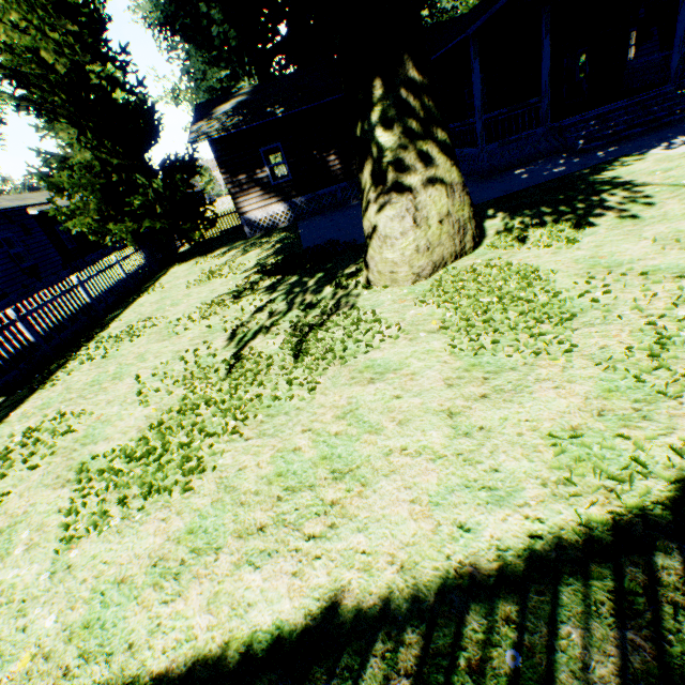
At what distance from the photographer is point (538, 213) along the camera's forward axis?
7863 millimetres

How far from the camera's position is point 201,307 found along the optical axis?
9.06 meters

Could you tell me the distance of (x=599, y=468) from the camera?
252cm

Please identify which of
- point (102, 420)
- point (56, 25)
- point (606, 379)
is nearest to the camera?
point (606, 379)

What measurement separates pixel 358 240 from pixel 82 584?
9654 mm

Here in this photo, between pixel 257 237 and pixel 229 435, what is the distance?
579 inches

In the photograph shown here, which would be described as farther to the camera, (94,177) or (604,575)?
(94,177)

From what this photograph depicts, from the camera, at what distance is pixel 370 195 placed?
6574 mm

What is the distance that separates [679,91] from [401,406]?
59.8 feet

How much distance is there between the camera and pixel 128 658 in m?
2.35

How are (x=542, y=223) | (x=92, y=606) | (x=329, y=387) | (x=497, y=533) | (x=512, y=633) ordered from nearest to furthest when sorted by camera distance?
1. (x=512, y=633)
2. (x=497, y=533)
3. (x=92, y=606)
4. (x=329, y=387)
5. (x=542, y=223)

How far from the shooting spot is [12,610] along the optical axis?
2938mm

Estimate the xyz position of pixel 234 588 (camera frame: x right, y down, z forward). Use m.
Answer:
(-0.80, 1.83, 2.56)

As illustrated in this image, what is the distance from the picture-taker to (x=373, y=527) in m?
2.65

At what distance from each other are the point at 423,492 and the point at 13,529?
453cm

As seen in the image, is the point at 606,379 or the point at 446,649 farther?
the point at 606,379

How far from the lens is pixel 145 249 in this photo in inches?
635

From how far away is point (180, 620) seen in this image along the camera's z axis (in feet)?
8.11

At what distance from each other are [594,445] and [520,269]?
3.76 metres

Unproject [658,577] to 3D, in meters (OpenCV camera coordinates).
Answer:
(1.74, 1.29, 1.88)

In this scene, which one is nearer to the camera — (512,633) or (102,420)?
(512,633)

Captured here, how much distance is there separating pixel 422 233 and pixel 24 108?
17.4 m

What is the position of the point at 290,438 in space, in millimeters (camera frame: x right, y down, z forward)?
(-574, 1059, 3787)
